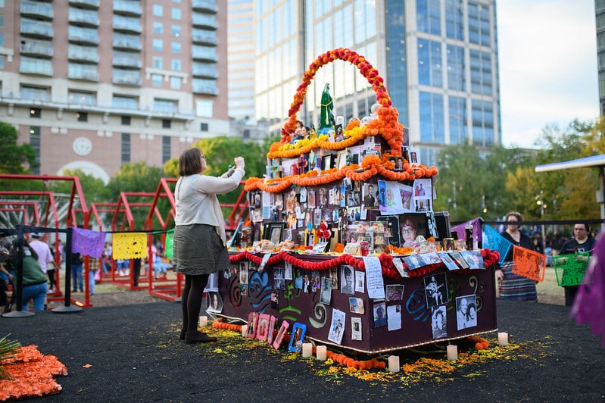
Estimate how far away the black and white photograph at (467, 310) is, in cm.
501.6
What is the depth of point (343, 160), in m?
5.793
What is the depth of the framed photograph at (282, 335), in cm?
510.2
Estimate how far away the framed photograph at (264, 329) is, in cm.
548.4
